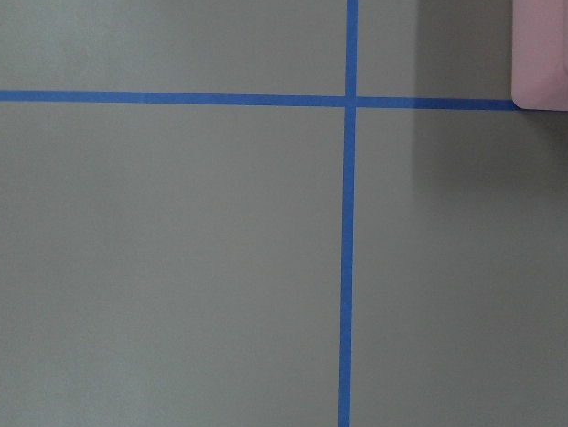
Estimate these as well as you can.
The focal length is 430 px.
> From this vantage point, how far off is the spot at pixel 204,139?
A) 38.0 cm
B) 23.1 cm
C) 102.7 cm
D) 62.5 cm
A
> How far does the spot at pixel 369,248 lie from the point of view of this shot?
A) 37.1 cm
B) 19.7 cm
A
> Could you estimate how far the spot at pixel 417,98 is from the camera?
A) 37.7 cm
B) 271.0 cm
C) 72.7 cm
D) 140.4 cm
A
